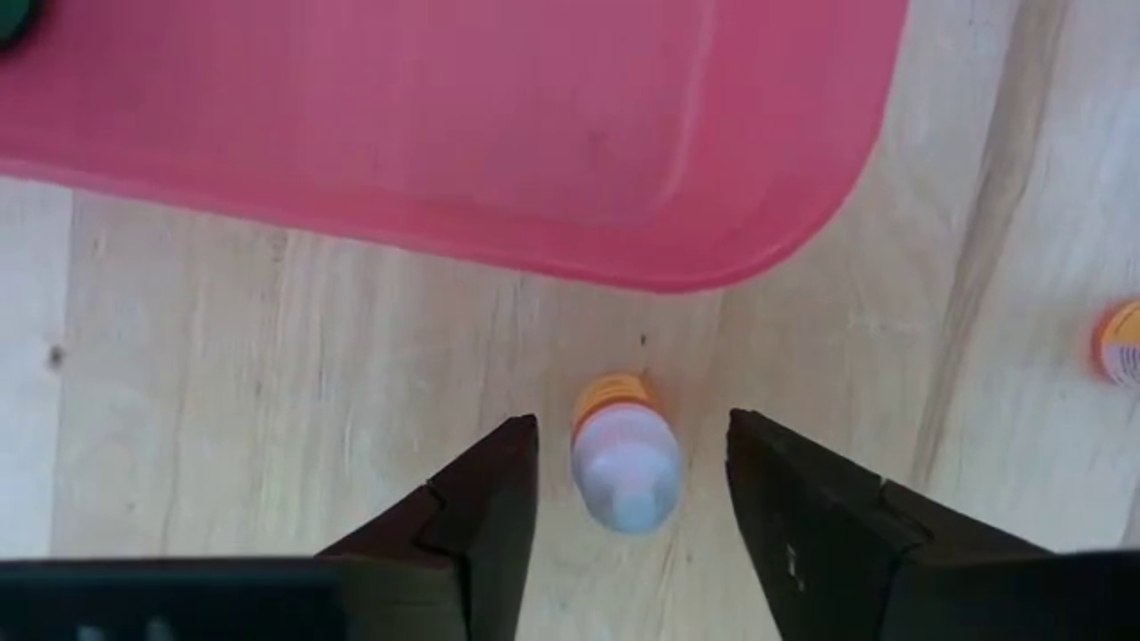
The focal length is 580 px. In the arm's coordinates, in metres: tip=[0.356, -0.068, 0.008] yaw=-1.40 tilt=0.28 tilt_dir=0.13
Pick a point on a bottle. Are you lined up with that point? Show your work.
Bottle: at (627, 462)
Spot straight below the gripper: (628, 426)
Offset right in the image ≈ -0.002 m
Offset up in the image ≈ -0.001 m
Image right, in the arm's axes = (cos(yaw), sin(yaw)) = (cos(-1.40), sin(-1.40)) = (0.170, -0.985)
Image up, in the arm's axes = (-sin(yaw), cos(yaw)) = (0.985, 0.170)
Move = offset right × image right + offset up × image up = -0.002 × (0.170, -0.985) + (-0.001) × (0.985, 0.170) = (-0.001, 0.002) m
Goal = tip + move = (0.356, -0.068) + (-0.001, 0.002) = (0.355, -0.066) m
Distance to move = √((-0.001)² + 0.002²) = 0.002 m
Lined up (within 0.02 m)? 0.002 < 0.02, so yes
